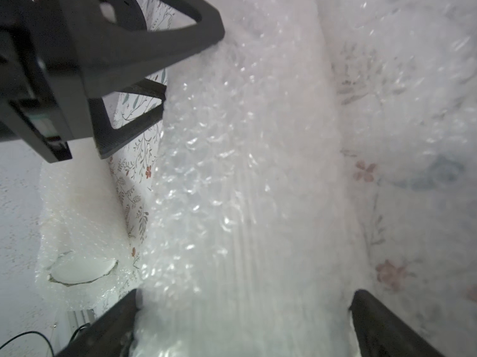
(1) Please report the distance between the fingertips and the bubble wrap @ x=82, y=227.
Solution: approximately 25.4cm
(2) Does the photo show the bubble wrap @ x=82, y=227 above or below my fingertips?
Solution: above
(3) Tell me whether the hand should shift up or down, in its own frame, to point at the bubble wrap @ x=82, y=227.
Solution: down
